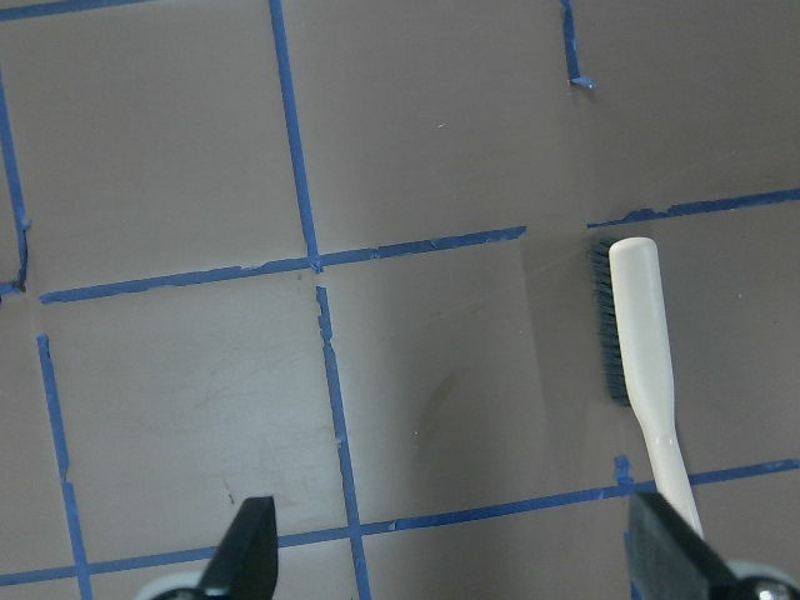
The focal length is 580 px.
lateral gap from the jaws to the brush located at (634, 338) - Right 16.6 cm.
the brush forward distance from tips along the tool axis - 29.6 cm.
